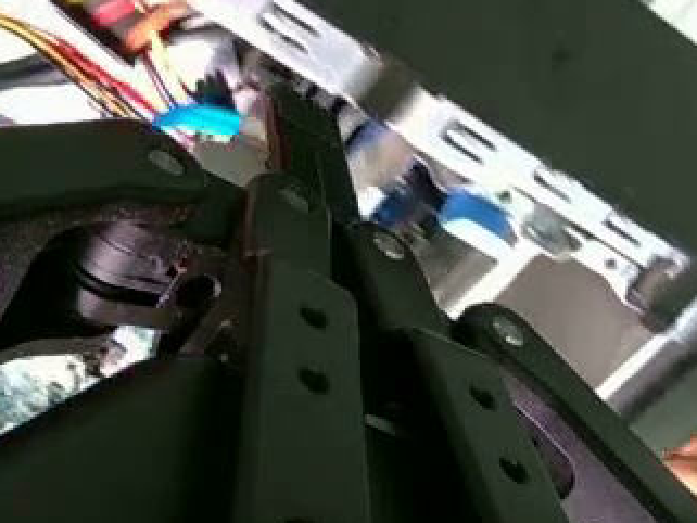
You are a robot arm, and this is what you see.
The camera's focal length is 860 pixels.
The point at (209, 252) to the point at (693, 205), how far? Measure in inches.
I'd say 4.9 in.
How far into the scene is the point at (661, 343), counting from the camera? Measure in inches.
That's 8.9 in.
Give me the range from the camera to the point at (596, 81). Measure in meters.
Roughly 0.177 m from the viewpoint.
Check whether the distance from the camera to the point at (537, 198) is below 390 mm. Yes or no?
yes
